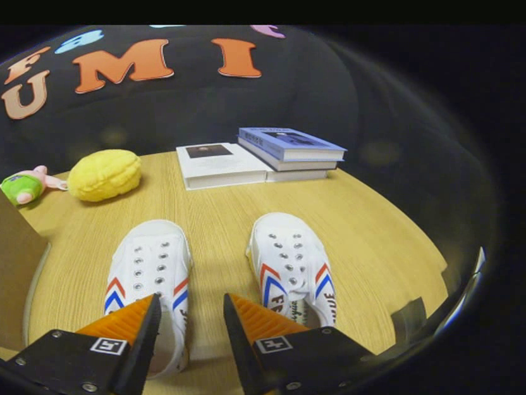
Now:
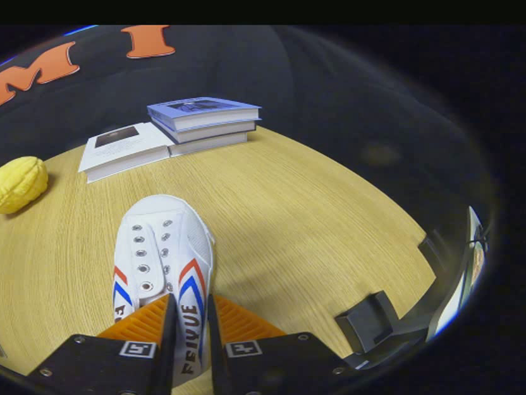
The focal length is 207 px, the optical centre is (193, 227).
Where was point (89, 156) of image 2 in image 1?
[188, 165]
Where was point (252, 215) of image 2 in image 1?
[341, 240]
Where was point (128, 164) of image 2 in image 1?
[228, 180]
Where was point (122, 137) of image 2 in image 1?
[214, 153]
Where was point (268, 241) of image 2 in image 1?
[353, 261]
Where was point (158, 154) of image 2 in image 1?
[256, 176]
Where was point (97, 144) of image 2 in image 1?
[190, 155]
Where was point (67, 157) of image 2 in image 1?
[151, 161]
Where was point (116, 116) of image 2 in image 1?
[198, 130]
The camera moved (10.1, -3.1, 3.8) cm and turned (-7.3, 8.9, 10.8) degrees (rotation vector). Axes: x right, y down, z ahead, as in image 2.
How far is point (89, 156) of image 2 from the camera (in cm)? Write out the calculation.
Same point in image 1: (188, 165)
Lens distortion: too large to triangulate
Depth ≈ 36.1 cm
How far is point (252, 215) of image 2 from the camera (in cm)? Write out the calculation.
Same point in image 1: (341, 240)
Lens distortion: too large to triangulate
Depth ≈ 23.5 cm
